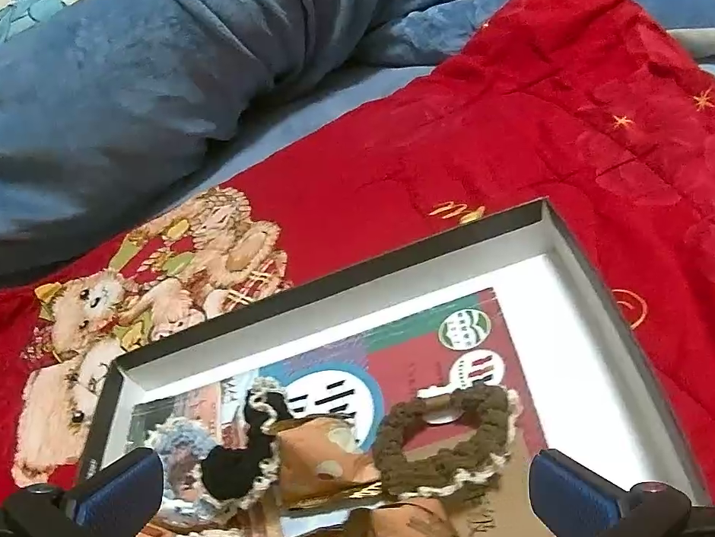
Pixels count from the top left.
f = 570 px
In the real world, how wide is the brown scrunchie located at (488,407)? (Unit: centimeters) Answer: Approx. 6.8 cm.
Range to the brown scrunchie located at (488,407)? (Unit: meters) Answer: Approx. 0.254 m.
